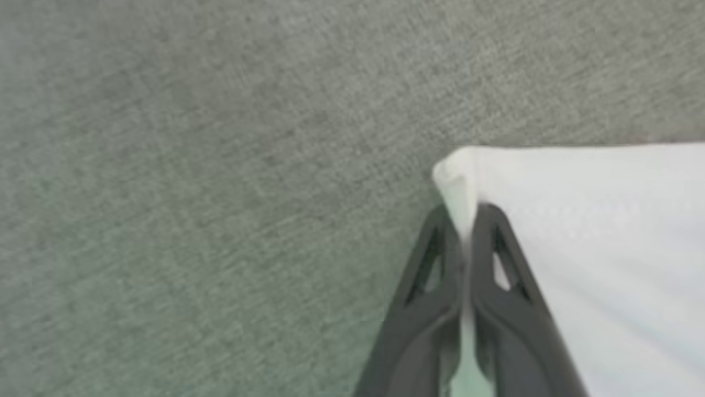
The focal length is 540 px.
Question: Distance between the spot at [266, 354] and the spot at [585, 343] please
(A) 0.034 m
(B) 0.059 m
Answer: B

Question: Length of the straight line joining the spot at [112, 316] and the spot at [587, 245]?
(A) 0.047 m
(B) 0.091 m
Answer: B

Question: In this picture, how far from the camera is the spot at [304, 365]?
(A) 0.108 m
(B) 0.198 m
Answer: A

Question: Depth to the spot at [288, 193], please.
(A) 0.233 m
(B) 0.112 m
Answer: B

Question: What distance separates the spot at [587, 245] from the camera?
(A) 0.053 m
(B) 0.098 m
(C) 0.179 m
(D) 0.327 m
Answer: B

Question: Not the pixel distance, the real one: how far is the spot at [288, 193] from the spot at [154, 18]?
(A) 0.096 m
(B) 0.050 m
Answer: B

